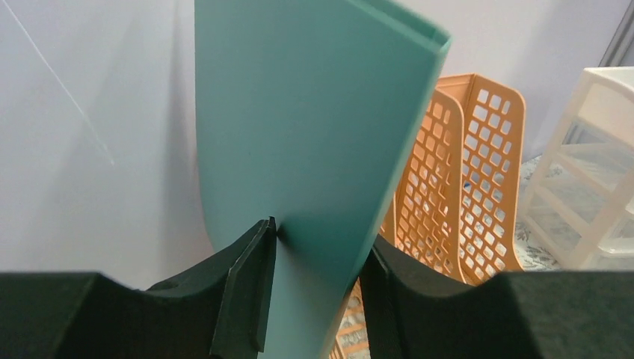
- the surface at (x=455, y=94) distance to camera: 0.399 m
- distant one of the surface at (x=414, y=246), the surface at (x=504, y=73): The surface at (x=504, y=73)
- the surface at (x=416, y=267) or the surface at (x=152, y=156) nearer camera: The surface at (x=416, y=267)
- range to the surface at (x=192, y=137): 0.323 m
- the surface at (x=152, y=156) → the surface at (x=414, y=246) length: 0.349 m
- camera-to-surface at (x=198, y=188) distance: 0.357 m
